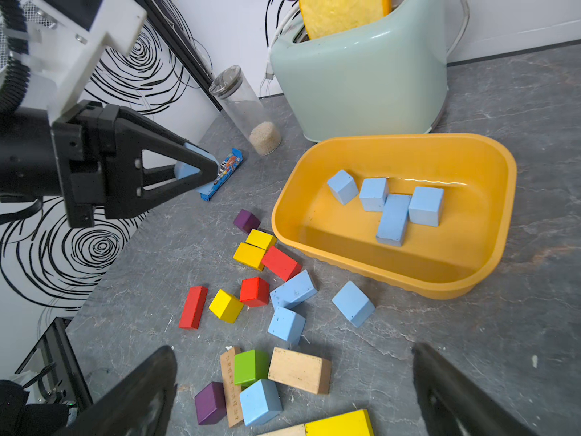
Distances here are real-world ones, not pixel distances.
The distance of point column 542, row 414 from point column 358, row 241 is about 0.202 m.
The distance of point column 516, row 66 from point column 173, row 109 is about 0.795 m.
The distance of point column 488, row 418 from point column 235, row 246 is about 0.404 m.
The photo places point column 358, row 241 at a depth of 0.320 m.
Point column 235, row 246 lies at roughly 0.436 m from the camera.
